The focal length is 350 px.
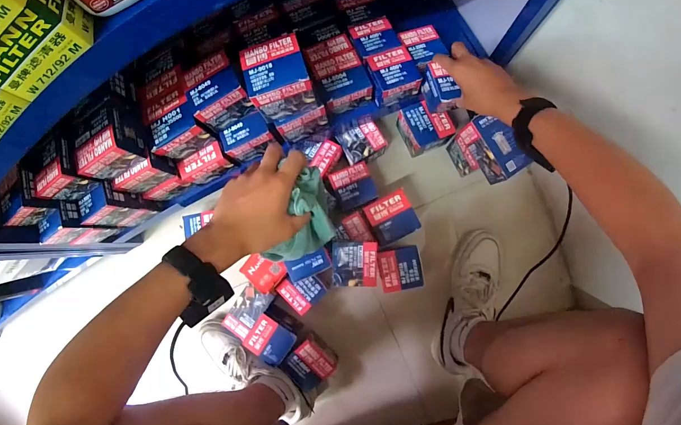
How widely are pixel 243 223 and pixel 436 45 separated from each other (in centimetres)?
43.7

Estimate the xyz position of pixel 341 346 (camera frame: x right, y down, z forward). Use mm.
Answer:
(1, 268, 657)

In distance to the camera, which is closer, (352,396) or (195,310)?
(195,310)

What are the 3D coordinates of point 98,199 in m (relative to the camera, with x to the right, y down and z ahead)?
(-0.362, -0.027, 0.427)

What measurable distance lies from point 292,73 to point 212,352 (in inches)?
21.14

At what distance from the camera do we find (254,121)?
0.518 meters

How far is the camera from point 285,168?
38.8 centimetres

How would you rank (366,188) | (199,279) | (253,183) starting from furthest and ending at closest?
(366,188) → (253,183) → (199,279)

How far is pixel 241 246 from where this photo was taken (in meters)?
0.347

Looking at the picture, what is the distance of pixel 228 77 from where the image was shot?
0.434 m

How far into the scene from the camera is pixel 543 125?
1.071 feet

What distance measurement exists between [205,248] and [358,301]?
0.403m

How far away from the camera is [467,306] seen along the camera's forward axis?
0.554 meters

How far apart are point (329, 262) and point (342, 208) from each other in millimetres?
117

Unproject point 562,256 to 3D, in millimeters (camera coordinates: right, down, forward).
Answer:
(482, 88, 637)

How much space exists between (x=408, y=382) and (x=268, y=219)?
0.486 m

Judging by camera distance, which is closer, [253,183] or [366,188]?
[253,183]

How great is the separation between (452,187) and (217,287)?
19.72 inches

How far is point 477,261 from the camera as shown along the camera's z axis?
0.609m

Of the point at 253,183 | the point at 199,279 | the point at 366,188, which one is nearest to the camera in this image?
the point at 199,279

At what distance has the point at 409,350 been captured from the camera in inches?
25.43

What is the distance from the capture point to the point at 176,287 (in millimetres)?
287
